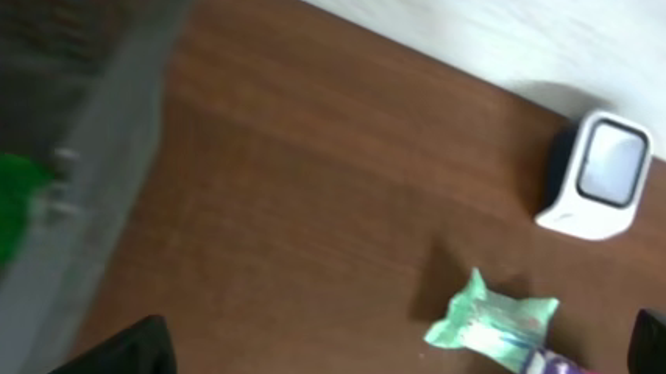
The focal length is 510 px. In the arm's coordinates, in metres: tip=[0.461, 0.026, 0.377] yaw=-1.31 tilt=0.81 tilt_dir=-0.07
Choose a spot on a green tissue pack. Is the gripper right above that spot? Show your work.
Green tissue pack: at (495, 324)
Spot straight below the gripper: (260, 321)
Offset right in the picture ≈ 0.210 m
Offset up in the picture ≈ -0.002 m
Picture right, in the arm's axes = (cos(yaw), sin(yaw)) = (cos(-1.31), sin(-1.31)) = (0.258, -0.966)
Picture up, in the arm's axes = (-sin(yaw), cos(yaw)) = (0.966, 0.258)
Move = offset right * picture right + offset up * picture up = 0.210 * (0.258, -0.966) + (-0.002) * (0.966, 0.258) = (0.052, -0.203) m
New position = tip + move = (0.461, 0.026) + (0.052, -0.203) = (0.513, -0.177) m
Length of the move = sqrt(0.052^2 + (-0.203)^2) = 0.210 m
Lined up (within 0.02 m)? 0.210 >= 0.02, so no
